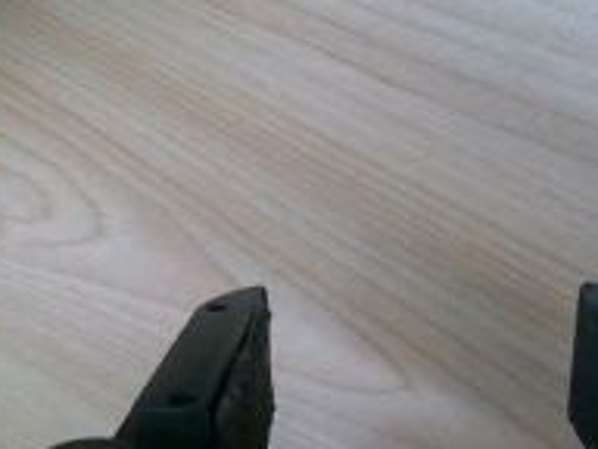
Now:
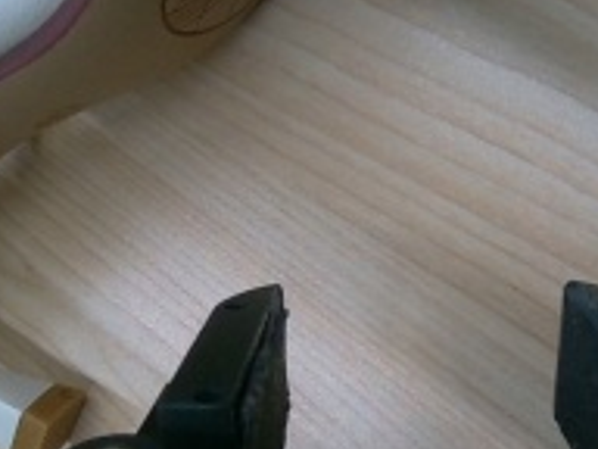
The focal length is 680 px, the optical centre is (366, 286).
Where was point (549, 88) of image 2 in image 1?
out of view
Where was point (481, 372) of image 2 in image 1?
[304, 103]
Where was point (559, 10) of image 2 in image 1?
out of view
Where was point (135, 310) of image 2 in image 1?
out of view
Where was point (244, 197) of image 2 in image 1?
out of view
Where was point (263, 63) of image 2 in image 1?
out of view
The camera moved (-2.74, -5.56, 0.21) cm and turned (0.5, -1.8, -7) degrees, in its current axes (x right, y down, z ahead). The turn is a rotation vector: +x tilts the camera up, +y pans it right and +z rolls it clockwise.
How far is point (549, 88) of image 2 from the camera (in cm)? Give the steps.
Same point in image 1: out of view, so can't triangulate
Estimated depth: about 13.7 cm
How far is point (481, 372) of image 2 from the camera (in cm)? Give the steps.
Same point in image 1: (304, 103)
Lens distortion: small
With the camera's turn undone = (304, 103) rotated by (-0.5, 1.8, 7) degrees = (348, 105)
Disparity in y = 105 - 372 = -267 px
Pixels from centre = 105 - 286 = -181 px
Depth = (focal length * move down - pixels from centre * move ahead) / disparity = (680 * (-5.56) - (-181) * 0.21) / (-267) = (-3780.8 - (-38.01)) / (-267) = -3742.79 / (-267) = 14.0 cm
